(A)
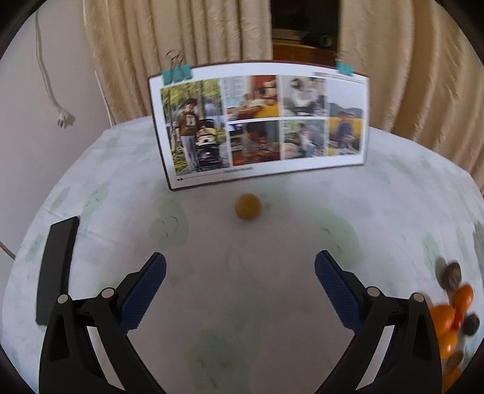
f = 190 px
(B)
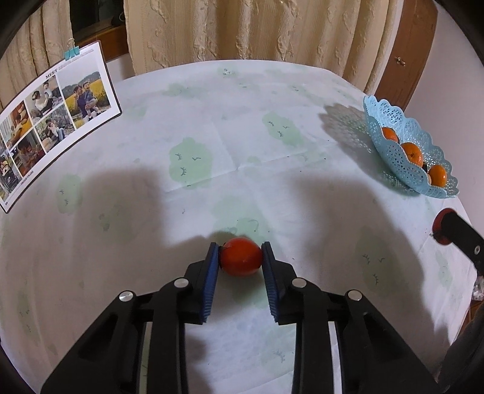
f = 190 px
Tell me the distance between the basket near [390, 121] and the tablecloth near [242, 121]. 28.7 centimeters
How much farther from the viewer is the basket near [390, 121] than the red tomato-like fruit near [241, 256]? 13.1 centimeters
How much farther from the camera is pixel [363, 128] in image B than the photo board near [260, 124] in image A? 5.1 centimeters
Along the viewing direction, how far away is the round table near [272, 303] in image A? 13.4 centimeters
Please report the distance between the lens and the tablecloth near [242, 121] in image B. 22.2 centimeters
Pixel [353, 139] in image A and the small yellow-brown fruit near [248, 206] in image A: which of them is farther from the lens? pixel [353, 139] in image A
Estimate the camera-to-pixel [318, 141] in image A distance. 22.1 centimeters
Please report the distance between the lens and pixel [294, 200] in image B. 16.1 centimeters
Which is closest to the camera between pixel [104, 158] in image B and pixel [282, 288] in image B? pixel [282, 288] in image B
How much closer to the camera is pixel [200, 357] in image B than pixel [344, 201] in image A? 11.3 centimeters
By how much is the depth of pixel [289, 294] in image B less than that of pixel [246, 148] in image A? 14.0 centimeters
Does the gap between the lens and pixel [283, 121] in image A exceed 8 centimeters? yes
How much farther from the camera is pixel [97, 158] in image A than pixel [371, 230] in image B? 16.1 centimeters
